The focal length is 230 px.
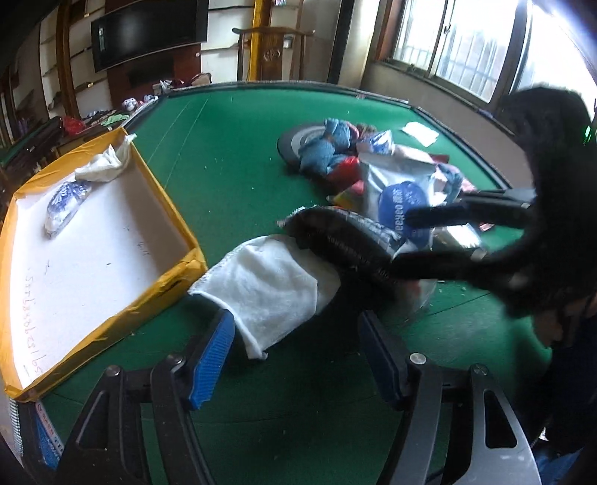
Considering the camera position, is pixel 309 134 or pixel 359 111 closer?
pixel 309 134

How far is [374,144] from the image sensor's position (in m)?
0.257

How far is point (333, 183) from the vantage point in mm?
253

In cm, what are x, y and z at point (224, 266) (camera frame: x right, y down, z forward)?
(-4.7, 1.5, 14.1)

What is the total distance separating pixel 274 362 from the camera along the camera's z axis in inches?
5.40

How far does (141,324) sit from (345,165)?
24.4 centimetres

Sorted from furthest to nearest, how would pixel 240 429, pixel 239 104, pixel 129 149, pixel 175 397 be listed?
pixel 239 104 → pixel 129 149 → pixel 240 429 → pixel 175 397

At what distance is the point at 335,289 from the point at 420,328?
8.9cm

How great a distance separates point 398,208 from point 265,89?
1.925 feet

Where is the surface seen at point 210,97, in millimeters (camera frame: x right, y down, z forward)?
(-228, -387, 488)

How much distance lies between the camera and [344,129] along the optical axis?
0.882 feet

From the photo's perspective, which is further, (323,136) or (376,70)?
(376,70)

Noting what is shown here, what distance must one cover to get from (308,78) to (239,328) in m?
2.576

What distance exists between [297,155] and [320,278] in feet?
0.708

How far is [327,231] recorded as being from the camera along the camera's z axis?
0.150 m

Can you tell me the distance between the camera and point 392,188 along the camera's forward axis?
18.3 cm

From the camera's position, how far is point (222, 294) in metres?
0.134

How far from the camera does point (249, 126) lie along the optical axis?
1.184ft

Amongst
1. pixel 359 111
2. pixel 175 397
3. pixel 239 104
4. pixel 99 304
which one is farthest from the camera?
pixel 359 111

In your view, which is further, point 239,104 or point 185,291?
point 239,104

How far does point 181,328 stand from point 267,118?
0.389 meters

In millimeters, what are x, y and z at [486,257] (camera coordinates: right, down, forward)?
(92, 6, 85)

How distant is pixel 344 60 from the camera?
154.1cm
